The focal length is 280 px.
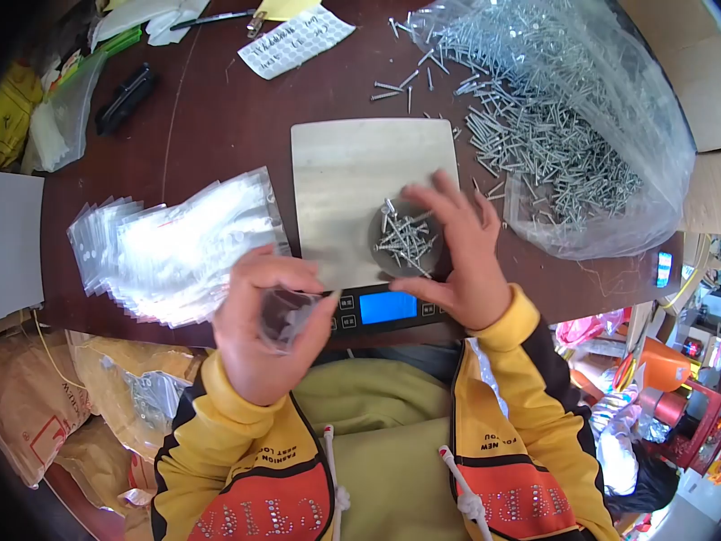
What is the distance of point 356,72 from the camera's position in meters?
0.263

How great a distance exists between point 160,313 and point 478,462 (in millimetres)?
369

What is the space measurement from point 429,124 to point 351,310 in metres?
0.207

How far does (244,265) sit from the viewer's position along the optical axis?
0.498ft

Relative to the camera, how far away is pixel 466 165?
0.964ft

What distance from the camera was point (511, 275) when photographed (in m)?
0.319

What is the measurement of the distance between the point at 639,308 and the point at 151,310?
976 millimetres

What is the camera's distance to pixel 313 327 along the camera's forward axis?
17.7 cm

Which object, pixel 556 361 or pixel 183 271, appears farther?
pixel 183 271

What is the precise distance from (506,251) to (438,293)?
145 millimetres

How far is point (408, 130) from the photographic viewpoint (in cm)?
24.3

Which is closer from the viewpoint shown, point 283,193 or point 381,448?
point 381,448

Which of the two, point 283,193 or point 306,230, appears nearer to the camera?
point 306,230

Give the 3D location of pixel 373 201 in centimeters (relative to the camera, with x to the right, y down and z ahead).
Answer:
(1.1, -6.3, 24.9)

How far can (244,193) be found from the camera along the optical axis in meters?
0.267

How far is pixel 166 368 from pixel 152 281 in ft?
0.353

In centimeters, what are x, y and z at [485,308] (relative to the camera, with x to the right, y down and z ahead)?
(10.6, 3.3, 21.8)

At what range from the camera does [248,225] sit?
0.898 ft

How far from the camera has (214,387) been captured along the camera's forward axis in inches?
6.96

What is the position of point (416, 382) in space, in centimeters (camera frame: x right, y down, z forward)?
(6.2, 12.9, 29.4)

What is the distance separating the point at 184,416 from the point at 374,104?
0.377 meters
